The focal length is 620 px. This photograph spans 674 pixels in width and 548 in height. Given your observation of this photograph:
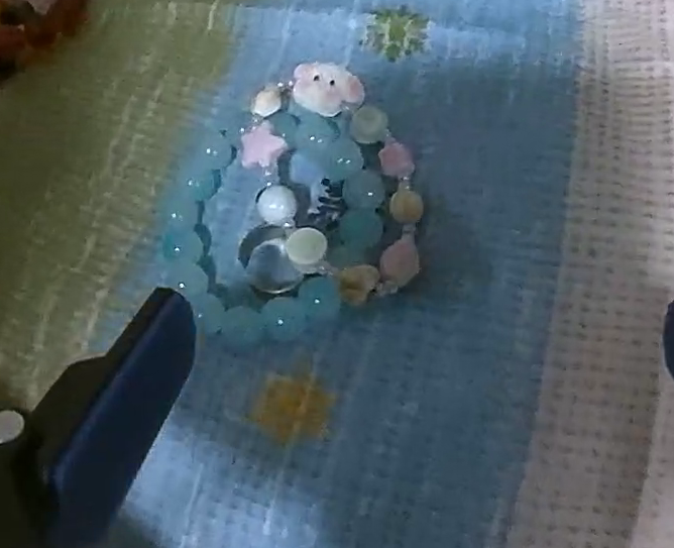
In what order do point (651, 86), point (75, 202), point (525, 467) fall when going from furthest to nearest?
point (75, 202) > point (651, 86) > point (525, 467)

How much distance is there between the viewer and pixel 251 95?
0.192m

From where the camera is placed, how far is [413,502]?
143 millimetres

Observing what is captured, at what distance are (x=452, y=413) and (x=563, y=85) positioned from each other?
10.3 centimetres

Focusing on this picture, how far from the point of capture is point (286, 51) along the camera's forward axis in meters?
0.195

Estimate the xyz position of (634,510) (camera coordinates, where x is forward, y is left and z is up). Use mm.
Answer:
(132, -68, -62)

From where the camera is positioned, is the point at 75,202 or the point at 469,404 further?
the point at 75,202

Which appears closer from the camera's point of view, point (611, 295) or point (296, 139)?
point (611, 295)

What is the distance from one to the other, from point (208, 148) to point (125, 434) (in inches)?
4.53

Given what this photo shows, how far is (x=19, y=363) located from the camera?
0.174m

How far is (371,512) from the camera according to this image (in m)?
0.144

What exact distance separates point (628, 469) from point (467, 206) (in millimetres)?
83

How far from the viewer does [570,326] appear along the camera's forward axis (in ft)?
0.493

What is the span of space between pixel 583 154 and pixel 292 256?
8.7 cm

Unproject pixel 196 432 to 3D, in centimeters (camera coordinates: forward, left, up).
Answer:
(15.9, 3.8, -4.3)

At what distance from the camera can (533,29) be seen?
0.595ft

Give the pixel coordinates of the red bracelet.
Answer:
(20, 9)

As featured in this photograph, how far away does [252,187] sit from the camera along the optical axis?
180 millimetres
